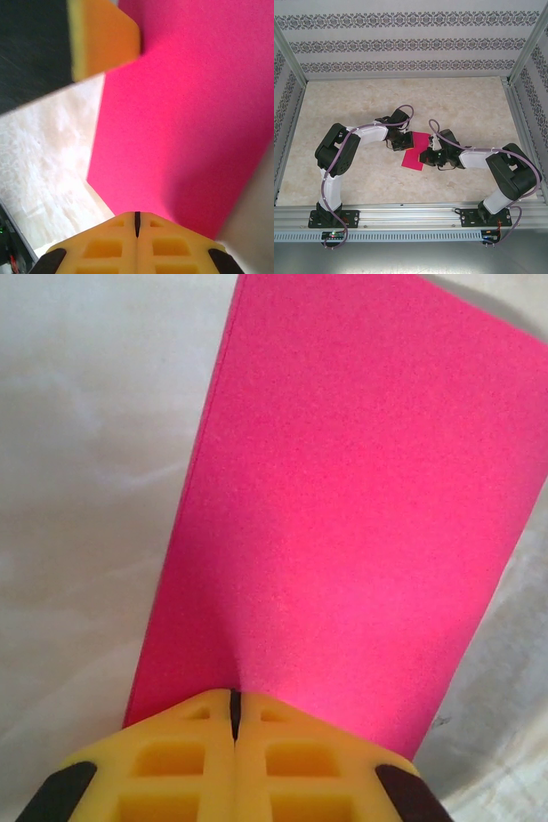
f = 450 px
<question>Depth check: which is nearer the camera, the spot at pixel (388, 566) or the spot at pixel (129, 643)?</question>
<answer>The spot at pixel (129, 643) is closer.</answer>
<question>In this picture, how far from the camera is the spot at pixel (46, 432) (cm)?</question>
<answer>5.6 centimetres or so.</answer>
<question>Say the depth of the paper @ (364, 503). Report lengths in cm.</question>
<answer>The paper @ (364, 503) sits about 9.6 centimetres away.</answer>
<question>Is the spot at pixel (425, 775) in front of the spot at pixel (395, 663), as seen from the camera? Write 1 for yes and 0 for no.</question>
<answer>0</answer>
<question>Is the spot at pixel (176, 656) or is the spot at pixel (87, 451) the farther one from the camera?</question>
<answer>My answer is the spot at pixel (176, 656).</answer>
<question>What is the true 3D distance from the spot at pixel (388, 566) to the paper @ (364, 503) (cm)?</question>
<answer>Straight line: 2.0 centimetres.</answer>
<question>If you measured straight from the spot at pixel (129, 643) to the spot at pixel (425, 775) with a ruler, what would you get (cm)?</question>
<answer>It comes to 13.8 centimetres.</answer>
